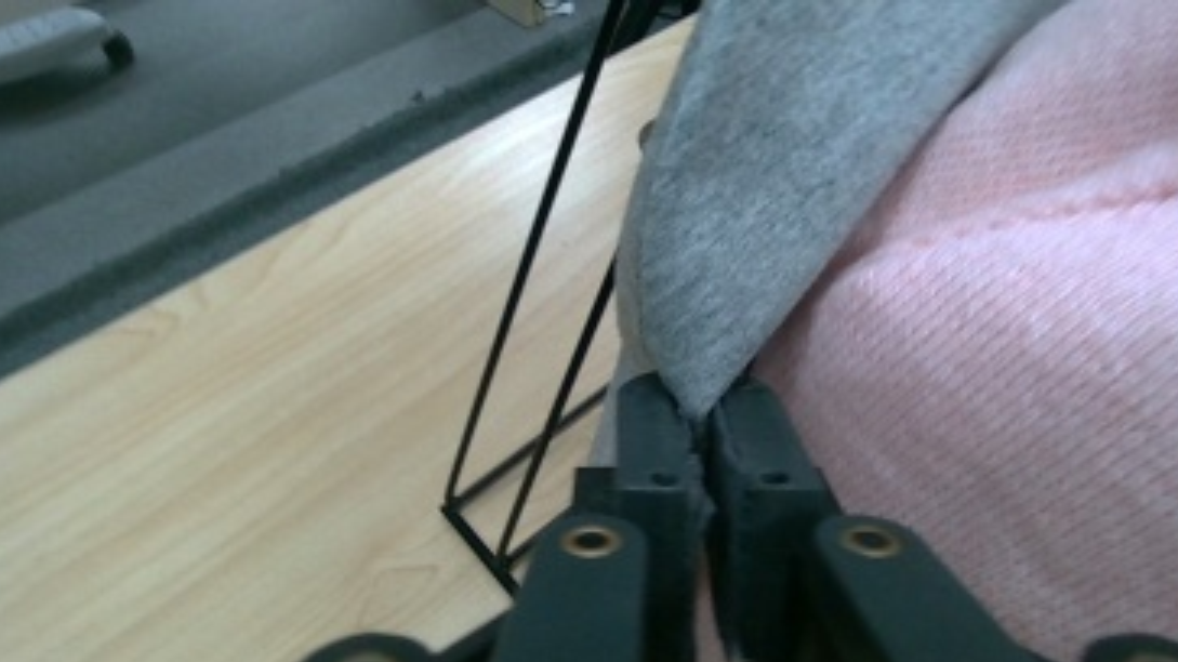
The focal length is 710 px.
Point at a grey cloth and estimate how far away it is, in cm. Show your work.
Pixel: (819, 82)
Edge pixels: (687, 51), (868, 208)
Span in the image = sqrt((868 - 687)^2 + (208 - 51)^2) = 240 px
Physical span: about 3.3 cm
Depth = focal length * physical span / span in the image = 710 * 3.3 / 240 = 9.8 cm
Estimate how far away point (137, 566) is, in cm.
24.5
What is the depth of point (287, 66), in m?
1.402
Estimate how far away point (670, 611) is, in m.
0.079
